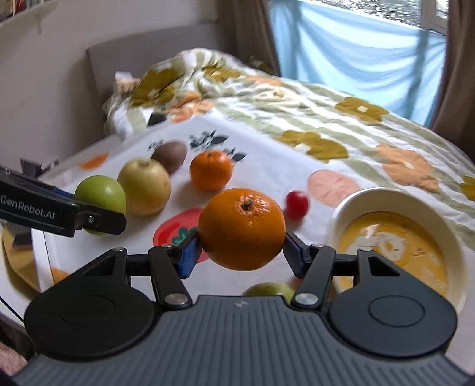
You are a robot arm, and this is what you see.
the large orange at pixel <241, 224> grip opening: 5cm
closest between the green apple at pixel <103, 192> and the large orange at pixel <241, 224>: the large orange
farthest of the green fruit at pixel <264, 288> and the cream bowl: the cream bowl
